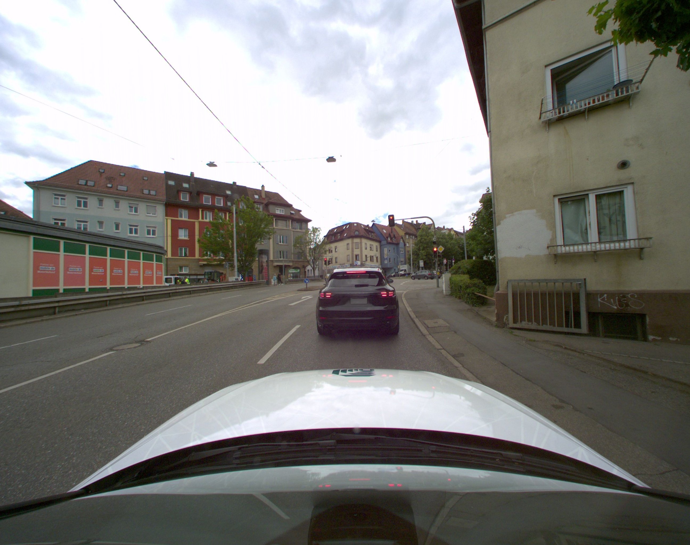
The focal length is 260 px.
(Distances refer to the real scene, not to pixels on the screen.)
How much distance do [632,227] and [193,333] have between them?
1009 cm

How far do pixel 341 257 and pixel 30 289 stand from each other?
2499 inches

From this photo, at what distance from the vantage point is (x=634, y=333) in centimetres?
511

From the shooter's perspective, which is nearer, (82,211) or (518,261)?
(518,261)

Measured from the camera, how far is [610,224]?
5.36 meters

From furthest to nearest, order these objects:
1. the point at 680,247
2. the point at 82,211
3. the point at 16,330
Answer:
the point at 82,211
the point at 16,330
the point at 680,247

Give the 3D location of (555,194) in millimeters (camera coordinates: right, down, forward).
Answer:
(4579, -1688, 5746)

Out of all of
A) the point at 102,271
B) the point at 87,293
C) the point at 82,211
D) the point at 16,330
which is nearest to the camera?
the point at 16,330

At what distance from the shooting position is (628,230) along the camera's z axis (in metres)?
5.13

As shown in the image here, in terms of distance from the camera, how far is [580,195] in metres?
5.63

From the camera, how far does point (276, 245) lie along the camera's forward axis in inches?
2106

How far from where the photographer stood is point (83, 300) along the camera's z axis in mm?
11125

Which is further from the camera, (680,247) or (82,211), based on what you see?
(82,211)

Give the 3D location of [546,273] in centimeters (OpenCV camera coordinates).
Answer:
(444, 5, 582)

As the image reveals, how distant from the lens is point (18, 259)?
10479 millimetres

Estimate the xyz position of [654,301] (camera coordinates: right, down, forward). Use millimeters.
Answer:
(5705, 568, 4827)

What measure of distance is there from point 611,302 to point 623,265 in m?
0.77

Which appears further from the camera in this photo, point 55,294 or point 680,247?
point 55,294

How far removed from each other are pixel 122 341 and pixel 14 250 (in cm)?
959

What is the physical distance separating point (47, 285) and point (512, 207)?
18.2 meters

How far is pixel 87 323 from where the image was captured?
8551 millimetres

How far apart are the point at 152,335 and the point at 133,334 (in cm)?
68

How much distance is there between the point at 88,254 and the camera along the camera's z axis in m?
13.3
